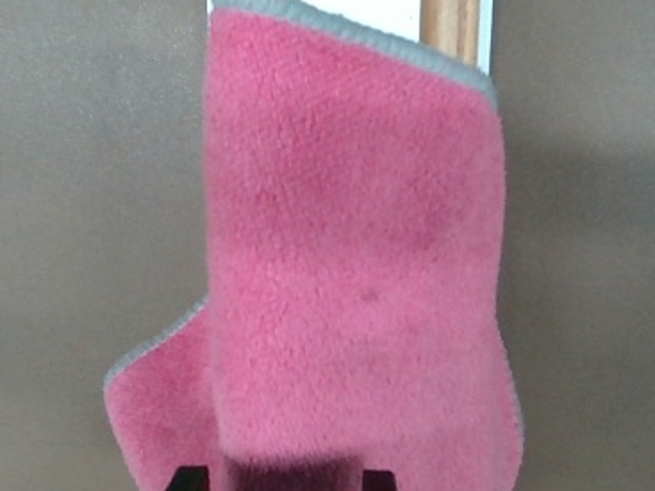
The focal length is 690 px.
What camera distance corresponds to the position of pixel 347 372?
15.5cm

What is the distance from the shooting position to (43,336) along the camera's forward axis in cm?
29.6

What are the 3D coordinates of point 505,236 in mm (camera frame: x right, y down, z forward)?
(73, -4, 282)

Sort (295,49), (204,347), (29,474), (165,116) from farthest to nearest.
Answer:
(29,474) → (165,116) → (204,347) → (295,49)

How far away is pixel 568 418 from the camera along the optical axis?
0.965 feet

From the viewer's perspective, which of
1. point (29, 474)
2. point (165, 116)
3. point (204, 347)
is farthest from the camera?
point (29, 474)

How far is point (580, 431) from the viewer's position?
295mm

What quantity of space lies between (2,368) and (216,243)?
0.647ft

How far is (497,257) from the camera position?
17.3 cm

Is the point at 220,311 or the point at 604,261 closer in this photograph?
the point at 220,311

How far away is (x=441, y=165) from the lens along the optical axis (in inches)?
6.04

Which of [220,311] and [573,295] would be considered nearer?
[220,311]

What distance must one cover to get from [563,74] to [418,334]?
0.157 metres

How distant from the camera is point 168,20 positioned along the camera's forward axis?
0.272 m

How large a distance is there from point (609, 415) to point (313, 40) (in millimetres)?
228

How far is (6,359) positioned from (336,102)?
0.225 metres

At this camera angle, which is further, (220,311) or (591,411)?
(591,411)

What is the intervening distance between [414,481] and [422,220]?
0.212ft

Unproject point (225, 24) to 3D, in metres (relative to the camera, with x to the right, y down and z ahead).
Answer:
(-0.021, -0.045, 0.141)

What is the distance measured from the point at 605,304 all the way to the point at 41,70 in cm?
24.8

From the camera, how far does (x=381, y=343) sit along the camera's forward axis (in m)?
0.158

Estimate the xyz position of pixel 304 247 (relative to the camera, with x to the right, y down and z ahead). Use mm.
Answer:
(-5, 0, 149)

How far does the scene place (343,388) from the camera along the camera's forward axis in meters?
0.155
